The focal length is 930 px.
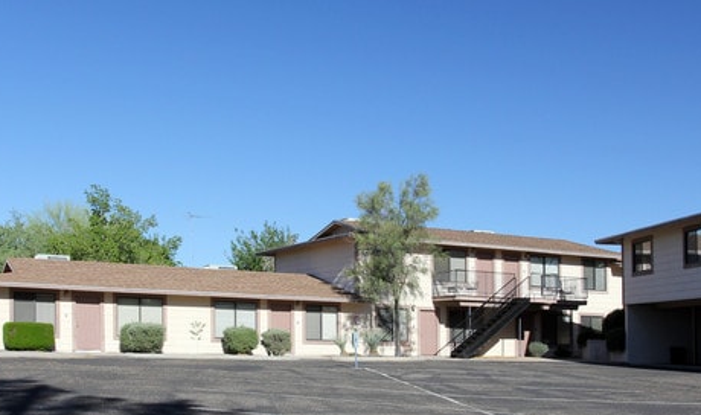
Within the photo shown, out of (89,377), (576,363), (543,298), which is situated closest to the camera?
(89,377)

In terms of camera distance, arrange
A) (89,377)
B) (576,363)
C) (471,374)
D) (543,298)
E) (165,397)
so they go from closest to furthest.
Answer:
(165,397)
(89,377)
(471,374)
(576,363)
(543,298)

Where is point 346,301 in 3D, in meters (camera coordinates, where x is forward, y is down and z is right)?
(40.67, 4.10, -0.17)

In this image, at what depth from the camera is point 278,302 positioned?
40.0 m

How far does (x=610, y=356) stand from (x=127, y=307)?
20065 mm

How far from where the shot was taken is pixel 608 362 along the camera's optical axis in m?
37.9

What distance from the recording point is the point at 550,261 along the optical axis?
1780 inches

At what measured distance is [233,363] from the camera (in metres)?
26.4

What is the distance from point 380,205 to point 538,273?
31.0ft

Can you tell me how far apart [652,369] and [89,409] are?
23226 mm

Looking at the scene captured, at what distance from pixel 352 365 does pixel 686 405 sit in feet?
42.3

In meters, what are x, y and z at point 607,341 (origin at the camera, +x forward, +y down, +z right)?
(39.07, 5.61, 10.79)

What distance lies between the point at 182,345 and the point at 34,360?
537 inches

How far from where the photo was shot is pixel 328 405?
1485 centimetres

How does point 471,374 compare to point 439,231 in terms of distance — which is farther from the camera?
point 439,231

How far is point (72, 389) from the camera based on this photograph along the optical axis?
14979mm

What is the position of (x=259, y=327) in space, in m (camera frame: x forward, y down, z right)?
(39.35, 5.07, -3.84)

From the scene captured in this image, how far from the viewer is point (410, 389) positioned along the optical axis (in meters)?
19.1

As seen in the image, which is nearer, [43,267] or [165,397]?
[165,397]

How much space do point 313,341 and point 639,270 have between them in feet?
46.1

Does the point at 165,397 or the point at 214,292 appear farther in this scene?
the point at 214,292

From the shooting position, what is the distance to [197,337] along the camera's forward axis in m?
37.8

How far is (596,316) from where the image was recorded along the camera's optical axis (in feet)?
151
